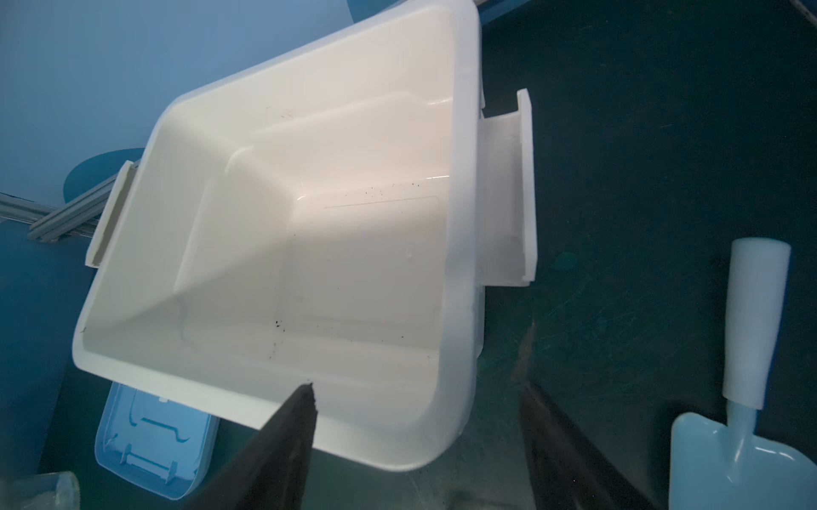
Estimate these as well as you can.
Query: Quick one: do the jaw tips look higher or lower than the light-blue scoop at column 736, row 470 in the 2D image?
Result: higher
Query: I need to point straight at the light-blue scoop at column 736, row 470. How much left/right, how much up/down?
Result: right 0.208 m, down 0.121 m
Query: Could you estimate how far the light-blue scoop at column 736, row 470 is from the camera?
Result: roughly 0.182 m
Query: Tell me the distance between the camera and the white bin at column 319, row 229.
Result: roughly 0.385 m
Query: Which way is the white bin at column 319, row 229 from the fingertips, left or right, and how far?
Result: left 0.120 m
